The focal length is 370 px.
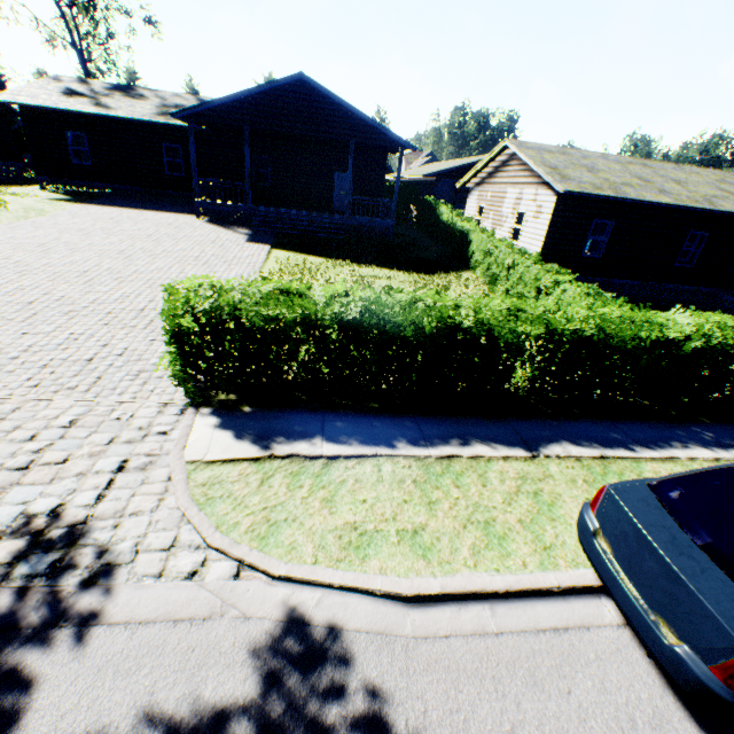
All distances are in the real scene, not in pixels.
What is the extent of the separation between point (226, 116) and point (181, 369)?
16221 mm

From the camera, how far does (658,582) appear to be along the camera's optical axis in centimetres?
318

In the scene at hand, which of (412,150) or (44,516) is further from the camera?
(412,150)

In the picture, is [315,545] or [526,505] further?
[526,505]

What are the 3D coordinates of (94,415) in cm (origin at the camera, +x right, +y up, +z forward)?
(-432, -77, 582)

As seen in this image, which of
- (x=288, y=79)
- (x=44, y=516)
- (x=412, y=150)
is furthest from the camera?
(x=412, y=150)

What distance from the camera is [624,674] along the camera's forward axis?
337 centimetres

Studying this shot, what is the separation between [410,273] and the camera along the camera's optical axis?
15.6 m

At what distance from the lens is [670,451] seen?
6562 millimetres

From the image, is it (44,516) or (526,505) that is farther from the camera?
(526,505)

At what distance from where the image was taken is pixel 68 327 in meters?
8.15

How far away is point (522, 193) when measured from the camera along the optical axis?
59.8 ft

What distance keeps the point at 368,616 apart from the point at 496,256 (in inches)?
560

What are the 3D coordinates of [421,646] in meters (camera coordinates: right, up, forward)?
(0.50, -2.59, 3.40)

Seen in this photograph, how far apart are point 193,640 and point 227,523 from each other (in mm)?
1170

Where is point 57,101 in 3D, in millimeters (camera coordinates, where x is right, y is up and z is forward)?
(-16488, 14164, 19578)

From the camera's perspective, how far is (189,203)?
22031 mm

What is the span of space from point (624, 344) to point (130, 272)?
1320cm

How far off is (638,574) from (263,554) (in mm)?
3645

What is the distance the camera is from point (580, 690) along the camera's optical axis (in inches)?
127

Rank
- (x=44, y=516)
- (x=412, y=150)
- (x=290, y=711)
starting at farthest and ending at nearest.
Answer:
(x=412, y=150) > (x=44, y=516) > (x=290, y=711)

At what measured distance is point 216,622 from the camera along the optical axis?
3359mm

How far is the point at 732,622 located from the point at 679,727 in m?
1.16
